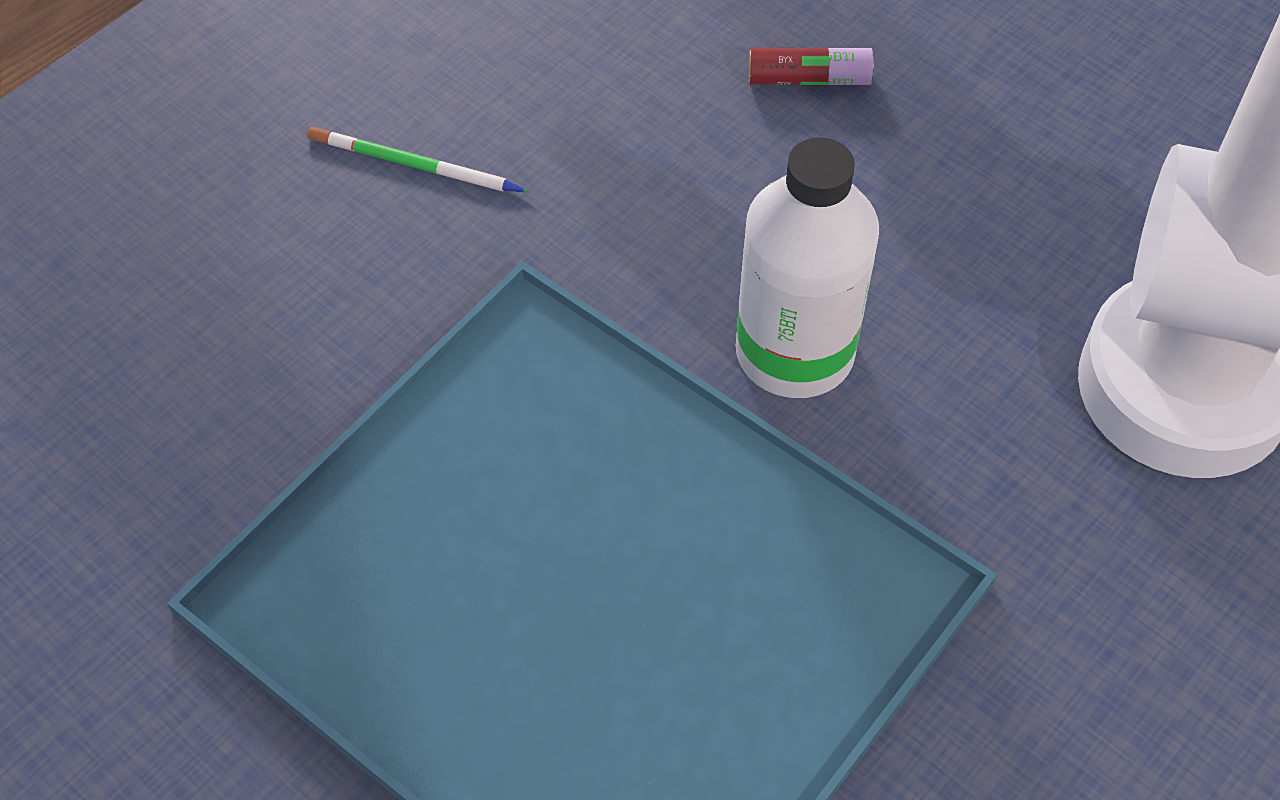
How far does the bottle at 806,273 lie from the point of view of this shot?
0.787 m
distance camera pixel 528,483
0.845 m
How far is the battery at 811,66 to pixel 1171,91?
0.211 m
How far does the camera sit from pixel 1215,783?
0.766 m
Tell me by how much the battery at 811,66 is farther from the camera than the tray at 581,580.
0.156 m
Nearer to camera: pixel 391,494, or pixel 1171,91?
Pixel 391,494
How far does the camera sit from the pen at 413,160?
0.950 m
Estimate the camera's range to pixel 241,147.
0.964 m
